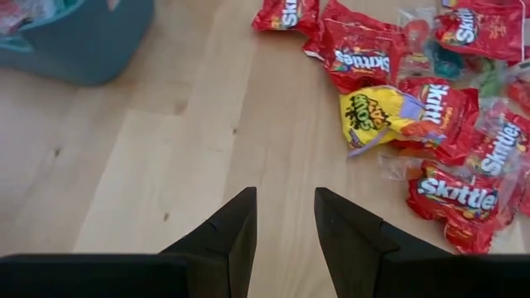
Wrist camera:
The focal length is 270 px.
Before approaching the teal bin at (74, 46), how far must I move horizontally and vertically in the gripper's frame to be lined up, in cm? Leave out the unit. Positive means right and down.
[-13.9, -6.1]
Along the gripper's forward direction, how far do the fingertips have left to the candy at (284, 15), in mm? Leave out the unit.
188
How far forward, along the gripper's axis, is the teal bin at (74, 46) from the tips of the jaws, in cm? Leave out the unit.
9.4
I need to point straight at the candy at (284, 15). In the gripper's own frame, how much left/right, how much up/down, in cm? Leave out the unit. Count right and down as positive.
[0.6, -9.1]
